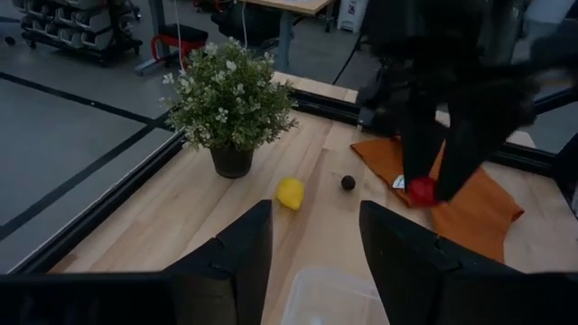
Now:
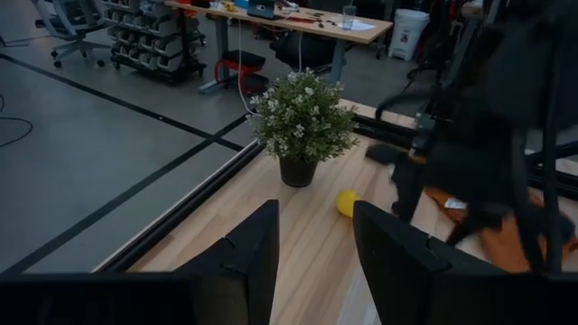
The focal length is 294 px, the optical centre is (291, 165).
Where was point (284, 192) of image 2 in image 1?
[217, 185]
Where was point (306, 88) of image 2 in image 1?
[228, 63]
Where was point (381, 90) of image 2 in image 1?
[330, 64]
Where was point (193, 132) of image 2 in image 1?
[132, 117]
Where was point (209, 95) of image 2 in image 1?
[148, 75]
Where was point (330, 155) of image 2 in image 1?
[264, 141]
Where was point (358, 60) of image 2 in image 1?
[306, 34]
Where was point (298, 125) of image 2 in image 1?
[220, 108]
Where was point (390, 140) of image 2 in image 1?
[336, 116]
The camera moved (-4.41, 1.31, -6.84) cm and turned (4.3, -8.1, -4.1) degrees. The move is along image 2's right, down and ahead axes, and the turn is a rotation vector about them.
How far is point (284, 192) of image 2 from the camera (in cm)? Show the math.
In image 1: (217, 185)
Lens distortion: small
With the camera's turn undone = (217, 185) rotated by (-4.3, 8.1, 4.1) degrees = (258, 203)
Parallax in x = 258 − 284 = -26 px
Pixels from centre = 258 − 291 = -33 px
Depth = (focal length × move right − pixels from centre × move ahead) ÷ parallax = (294 × (-4.41) − (-33) × (-6.84)) ÷ (-26) = (-1296.54 − 225.72) ÷ (-26) = -1522.26 ÷ (-26) = 58.5 cm
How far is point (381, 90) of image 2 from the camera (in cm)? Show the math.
In image 1: (330, 64)
Lens distortion: small
With the camera's turn undone = (330, 64) rotated by (-4.3, 8.1, 4.1) degrees = (378, 90)
Parallax in x = 378 − 381 = -3 px, too small to triangulate
Depth by eye ≈ 344.1 cm
